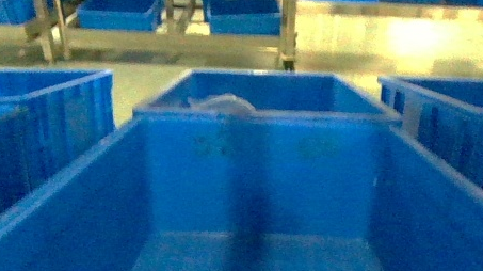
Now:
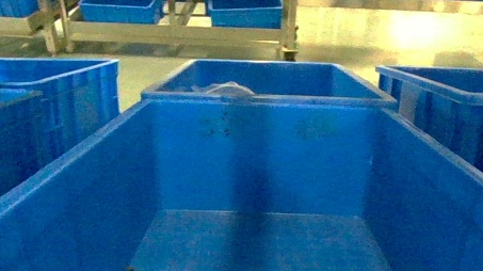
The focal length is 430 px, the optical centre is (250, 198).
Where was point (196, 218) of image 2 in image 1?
[191, 241]
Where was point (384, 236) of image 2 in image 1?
[390, 263]
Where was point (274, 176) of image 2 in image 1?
[273, 197]
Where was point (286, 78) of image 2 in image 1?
[286, 90]
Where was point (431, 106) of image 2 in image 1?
[437, 121]
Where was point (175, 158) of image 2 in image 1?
[169, 178]
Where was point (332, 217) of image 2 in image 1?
[334, 239]
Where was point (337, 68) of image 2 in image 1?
[338, 80]
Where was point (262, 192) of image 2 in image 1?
[261, 213]
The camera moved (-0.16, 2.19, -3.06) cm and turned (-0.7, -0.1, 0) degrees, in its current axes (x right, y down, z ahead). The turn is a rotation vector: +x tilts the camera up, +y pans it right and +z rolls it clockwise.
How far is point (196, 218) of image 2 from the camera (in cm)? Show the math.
Match in image 1: (191, 241)
Lens distortion: small
With the camera's turn undone = (191, 241) rotated by (0.7, 0.1, 0) degrees = (192, 236)
Shift in y = 236 - 218 = 18 px
Pixels from centre = 236 - 198 = 38 px
Depth = (focal length * move down - pixels from centre * move ahead) / shift = (430 * 2.19 - 38 * (-3.06)) / 18 = (941.7 - (-116.28)) / 18 = 1057.98 / 18 = 58.8 cm
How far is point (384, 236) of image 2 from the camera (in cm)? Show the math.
Match in image 1: (390, 263)
Lens distortion: small
With the camera's turn undone = (390, 263) rotated by (0.7, 0.1, 0) degrees = (391, 258)
Shift in y = 258 - 236 = 22 px
Pixels from centre = 258 - 198 = 60 px
Depth = (focal length * move down - pixels from centre * move ahead) / shift = (430 * 2.19 - 60 * (-3.06)) / 22 = (941.7 - (-183.6)) / 22 = 1125.3 / 22 = 51.1 cm
